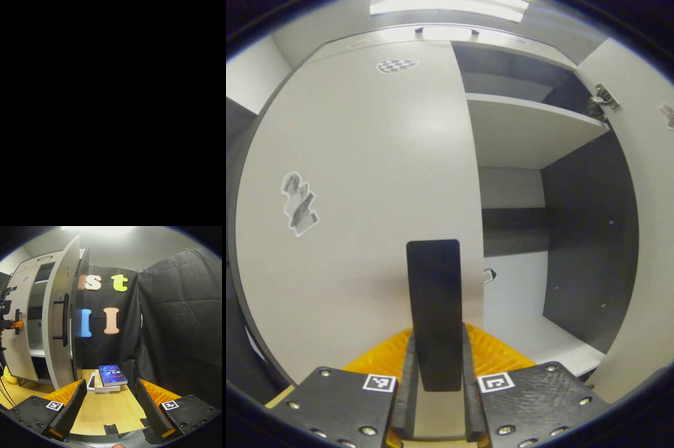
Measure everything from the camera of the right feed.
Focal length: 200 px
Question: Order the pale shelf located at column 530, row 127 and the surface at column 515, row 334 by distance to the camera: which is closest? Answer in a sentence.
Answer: Depth-wise, of the pale shelf located at column 530, row 127 and the surface at column 515, row 334, the nearer is the pale shelf located at column 530, row 127.

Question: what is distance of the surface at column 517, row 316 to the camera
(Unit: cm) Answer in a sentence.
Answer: From the lens, the surface at column 517, row 316 is about 46.6 cm away.

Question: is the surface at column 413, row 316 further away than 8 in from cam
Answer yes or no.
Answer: no

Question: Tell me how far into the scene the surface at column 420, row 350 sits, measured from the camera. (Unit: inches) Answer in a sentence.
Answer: The z-distance from the camera to the surface at column 420, row 350 is 4.1 in.

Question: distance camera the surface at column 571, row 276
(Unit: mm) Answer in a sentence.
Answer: The surface at column 571, row 276 sits 353 mm from the camera.

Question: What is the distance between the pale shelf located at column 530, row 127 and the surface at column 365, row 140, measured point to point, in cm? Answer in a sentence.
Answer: The distance separating the pale shelf located at column 530, row 127 and the surface at column 365, row 140 is roughly 24.8 cm.

